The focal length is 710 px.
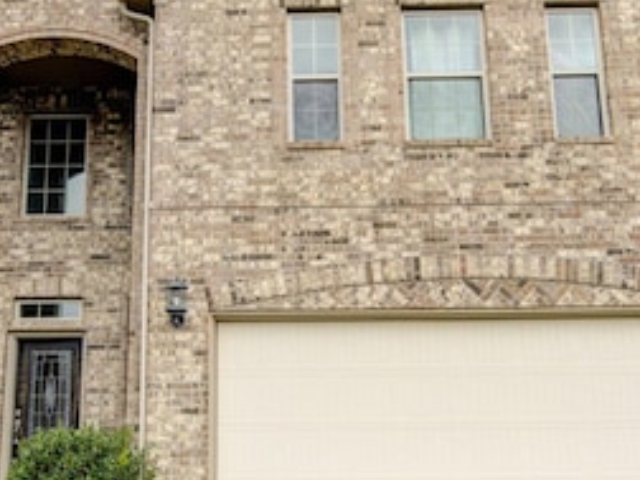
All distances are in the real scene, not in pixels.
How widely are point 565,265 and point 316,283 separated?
259 centimetres

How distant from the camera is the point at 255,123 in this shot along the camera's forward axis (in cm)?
786

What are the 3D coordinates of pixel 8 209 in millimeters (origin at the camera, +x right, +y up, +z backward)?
(-4327, 414, -9499)

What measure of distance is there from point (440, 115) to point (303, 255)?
2240mm

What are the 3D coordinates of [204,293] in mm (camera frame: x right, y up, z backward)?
(-1247, -574, -7412)

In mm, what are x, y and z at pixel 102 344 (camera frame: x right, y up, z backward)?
(-2908, -1392, -9149)

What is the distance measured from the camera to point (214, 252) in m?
7.51

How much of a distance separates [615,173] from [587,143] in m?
0.44

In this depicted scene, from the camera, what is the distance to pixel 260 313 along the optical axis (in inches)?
292

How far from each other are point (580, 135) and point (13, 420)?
7730 millimetres

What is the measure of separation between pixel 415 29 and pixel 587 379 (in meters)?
4.28

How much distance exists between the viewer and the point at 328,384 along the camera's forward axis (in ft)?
24.4

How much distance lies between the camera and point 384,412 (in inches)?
291

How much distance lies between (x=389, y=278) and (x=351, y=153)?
1.43 metres

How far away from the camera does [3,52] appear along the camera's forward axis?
8678 millimetres

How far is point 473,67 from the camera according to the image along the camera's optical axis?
8.29 metres

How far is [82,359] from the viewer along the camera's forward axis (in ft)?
30.0

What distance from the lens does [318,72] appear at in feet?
26.8
